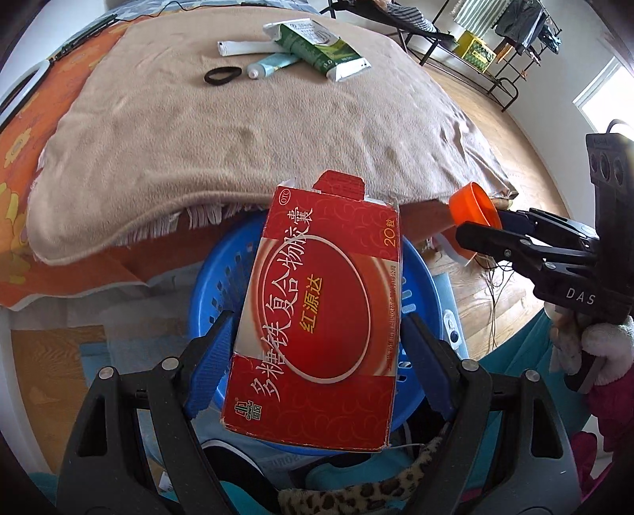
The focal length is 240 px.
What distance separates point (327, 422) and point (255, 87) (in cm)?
27.0

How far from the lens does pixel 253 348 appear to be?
0.288 feet

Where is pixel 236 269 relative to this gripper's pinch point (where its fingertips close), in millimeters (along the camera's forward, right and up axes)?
(123, -88, 14)

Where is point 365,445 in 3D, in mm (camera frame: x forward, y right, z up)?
(75, 19, -80)

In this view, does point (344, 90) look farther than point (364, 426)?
Yes

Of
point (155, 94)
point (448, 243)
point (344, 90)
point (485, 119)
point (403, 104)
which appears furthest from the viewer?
point (485, 119)

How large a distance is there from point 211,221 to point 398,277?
0.401 feet

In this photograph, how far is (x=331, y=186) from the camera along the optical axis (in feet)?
0.435

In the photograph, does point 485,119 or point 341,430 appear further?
point 485,119

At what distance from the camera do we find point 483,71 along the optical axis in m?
1.341

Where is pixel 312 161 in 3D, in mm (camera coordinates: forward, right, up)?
(187, -4, 71)

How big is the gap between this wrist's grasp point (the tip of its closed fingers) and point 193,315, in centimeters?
10.5

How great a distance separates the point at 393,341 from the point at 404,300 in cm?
19.3

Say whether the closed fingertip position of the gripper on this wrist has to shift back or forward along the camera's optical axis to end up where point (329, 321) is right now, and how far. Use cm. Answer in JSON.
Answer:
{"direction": "back", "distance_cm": 3.5}

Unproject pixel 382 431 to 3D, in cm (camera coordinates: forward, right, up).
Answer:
(7.8, 2.7, -7.5)

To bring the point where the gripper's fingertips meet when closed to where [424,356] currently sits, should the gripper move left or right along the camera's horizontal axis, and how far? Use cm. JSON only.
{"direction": "right", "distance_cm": 4.0}

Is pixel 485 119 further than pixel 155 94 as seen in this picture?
Yes

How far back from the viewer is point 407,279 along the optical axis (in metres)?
0.267

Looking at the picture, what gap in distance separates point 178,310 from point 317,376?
0.386 metres

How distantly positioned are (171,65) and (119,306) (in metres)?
0.400

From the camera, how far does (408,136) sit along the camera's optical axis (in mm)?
251

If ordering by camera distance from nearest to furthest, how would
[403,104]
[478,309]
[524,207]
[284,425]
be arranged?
1. [284,425]
2. [403,104]
3. [478,309]
4. [524,207]

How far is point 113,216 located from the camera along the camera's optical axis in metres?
0.120

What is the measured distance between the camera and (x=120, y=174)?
13.1 cm

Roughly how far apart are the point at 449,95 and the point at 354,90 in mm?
1558

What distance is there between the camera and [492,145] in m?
1.137

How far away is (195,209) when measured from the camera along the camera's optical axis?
14.8cm
